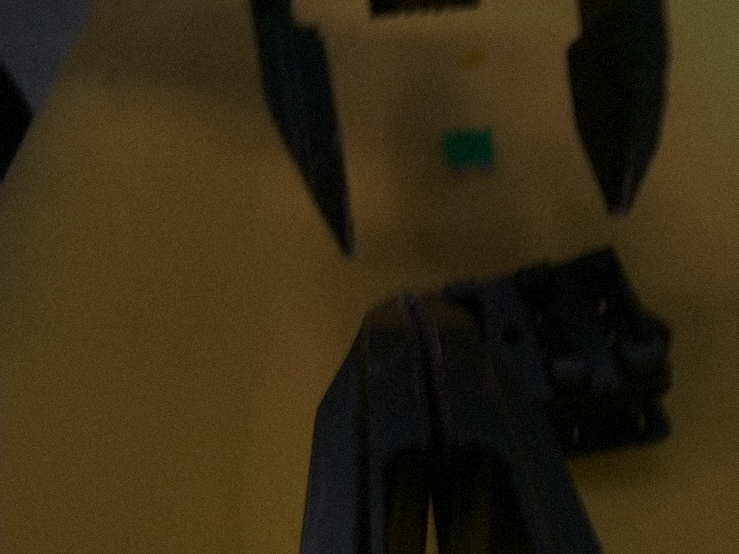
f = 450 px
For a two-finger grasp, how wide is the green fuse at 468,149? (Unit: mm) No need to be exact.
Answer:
Approximately 17 millimetres
